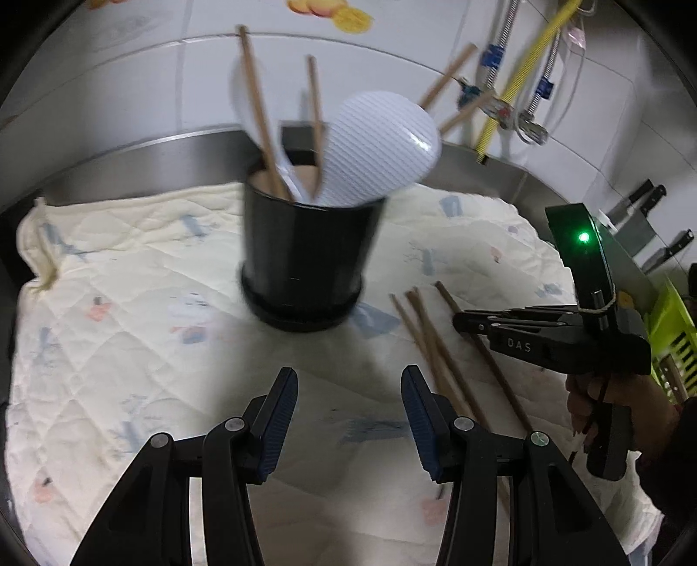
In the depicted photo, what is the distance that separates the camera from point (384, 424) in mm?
175

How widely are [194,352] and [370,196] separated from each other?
0.549ft

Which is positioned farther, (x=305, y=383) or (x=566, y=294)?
(x=566, y=294)

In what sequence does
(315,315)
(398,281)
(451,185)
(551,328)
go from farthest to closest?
1. (451,185)
2. (398,281)
3. (315,315)
4. (551,328)

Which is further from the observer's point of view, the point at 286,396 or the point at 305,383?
the point at 305,383

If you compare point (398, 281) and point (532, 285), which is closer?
point (398, 281)

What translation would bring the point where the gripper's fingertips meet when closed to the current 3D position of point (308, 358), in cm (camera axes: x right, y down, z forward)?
(-3.0, 0.7, 6.8)

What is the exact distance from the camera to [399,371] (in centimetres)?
20.6

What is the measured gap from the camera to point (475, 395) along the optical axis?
20.2cm

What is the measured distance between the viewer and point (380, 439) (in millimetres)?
167

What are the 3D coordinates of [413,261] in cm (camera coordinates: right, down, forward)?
(7.4, -4.7, 30.0)

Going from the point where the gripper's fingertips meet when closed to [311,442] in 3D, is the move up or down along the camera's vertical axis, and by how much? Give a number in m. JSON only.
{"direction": "down", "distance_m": 0.057}

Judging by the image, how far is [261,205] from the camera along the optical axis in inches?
5.50

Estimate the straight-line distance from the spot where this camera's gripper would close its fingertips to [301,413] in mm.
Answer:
64

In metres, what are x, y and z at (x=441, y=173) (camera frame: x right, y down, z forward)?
(0.148, -0.205, 0.374)

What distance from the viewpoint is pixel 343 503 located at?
0.13 m

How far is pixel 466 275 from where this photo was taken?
1.007ft

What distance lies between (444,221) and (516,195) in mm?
293

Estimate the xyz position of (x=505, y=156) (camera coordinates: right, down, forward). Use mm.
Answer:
(323, -300, 422)

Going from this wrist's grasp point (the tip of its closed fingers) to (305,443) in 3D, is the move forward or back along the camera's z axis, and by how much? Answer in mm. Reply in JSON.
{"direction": "forward", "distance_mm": 25}

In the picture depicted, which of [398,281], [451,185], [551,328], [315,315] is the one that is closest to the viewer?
[551,328]

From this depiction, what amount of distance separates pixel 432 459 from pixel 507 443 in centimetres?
2.6

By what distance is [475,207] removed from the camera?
403mm

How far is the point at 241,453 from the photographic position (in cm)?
6.8

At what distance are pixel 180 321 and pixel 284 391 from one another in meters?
0.15

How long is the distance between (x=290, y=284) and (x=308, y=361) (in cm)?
6.0

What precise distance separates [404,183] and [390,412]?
0.506 ft
